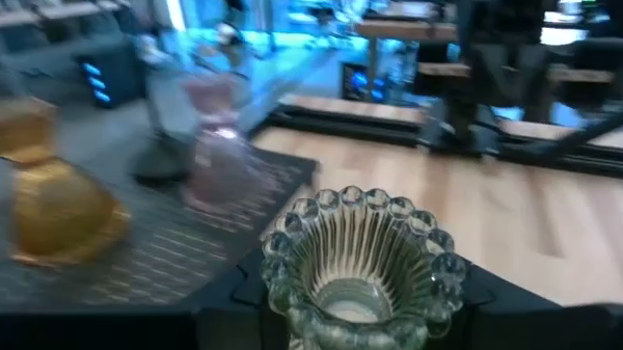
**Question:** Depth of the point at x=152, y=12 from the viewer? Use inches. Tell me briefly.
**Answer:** From the lens, the point at x=152, y=12 is about 183.1 inches away.

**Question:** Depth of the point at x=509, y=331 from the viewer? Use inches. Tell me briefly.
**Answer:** From the lens, the point at x=509, y=331 is about 1.9 inches away.

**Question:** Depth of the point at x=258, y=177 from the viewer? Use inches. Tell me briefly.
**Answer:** From the lens, the point at x=258, y=177 is about 11.3 inches away.

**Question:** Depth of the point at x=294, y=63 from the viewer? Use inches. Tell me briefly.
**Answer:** From the lens, the point at x=294, y=63 is about 174.3 inches away.

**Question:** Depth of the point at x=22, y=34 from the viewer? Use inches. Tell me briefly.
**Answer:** From the lens, the point at x=22, y=34 is about 116.5 inches away.

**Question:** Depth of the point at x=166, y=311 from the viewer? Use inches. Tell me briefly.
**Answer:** From the lens, the point at x=166, y=311 is about 1.4 inches away.

